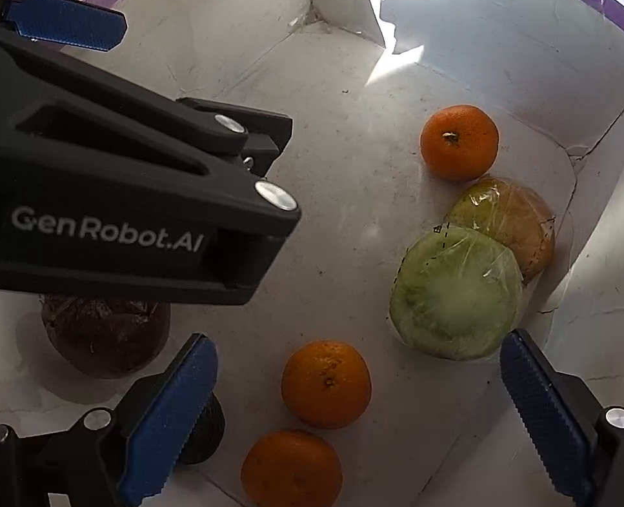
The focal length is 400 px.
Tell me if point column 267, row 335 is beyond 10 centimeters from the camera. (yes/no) yes
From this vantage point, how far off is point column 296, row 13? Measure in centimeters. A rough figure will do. 27 centimeters
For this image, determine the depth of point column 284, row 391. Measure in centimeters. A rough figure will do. 16 centimeters
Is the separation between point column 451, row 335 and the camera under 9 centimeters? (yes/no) no
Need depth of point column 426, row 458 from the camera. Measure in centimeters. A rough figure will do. 17 centimeters
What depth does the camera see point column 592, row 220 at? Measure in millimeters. 172 millimeters
